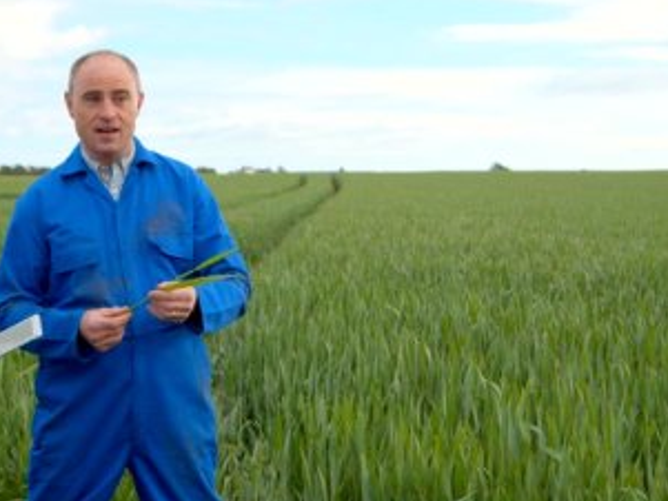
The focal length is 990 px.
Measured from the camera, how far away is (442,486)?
3142mm

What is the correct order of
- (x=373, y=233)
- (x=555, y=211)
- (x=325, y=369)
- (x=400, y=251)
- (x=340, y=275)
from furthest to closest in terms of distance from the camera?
(x=555, y=211)
(x=373, y=233)
(x=400, y=251)
(x=340, y=275)
(x=325, y=369)

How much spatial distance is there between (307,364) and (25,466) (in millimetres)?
1719

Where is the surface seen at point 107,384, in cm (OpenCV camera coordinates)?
(-70, 41, 302)

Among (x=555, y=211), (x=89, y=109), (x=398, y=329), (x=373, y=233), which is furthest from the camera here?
(x=555, y=211)

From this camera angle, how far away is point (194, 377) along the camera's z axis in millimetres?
3101

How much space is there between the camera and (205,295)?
2955mm

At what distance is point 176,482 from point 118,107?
3.87 feet

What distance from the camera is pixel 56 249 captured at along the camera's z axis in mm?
3016

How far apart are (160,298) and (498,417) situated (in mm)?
1677

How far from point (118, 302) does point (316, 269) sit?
810cm

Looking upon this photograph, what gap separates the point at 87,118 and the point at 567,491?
1.81 m

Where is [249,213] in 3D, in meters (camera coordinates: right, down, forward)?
(-1.69, -0.73, 19.60)

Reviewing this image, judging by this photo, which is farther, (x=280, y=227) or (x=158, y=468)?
(x=280, y=227)

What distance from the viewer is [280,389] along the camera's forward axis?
211 inches

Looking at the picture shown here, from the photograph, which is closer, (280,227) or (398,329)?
(398,329)

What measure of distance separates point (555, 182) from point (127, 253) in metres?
51.2

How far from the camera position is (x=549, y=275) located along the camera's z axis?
1085 cm

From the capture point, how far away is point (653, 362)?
19.3 ft

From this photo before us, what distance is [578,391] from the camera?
4760 millimetres

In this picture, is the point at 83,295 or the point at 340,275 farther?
the point at 340,275

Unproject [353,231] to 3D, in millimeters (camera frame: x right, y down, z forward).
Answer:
(327, -333, 17267)

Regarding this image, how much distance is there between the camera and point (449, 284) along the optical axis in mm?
9568
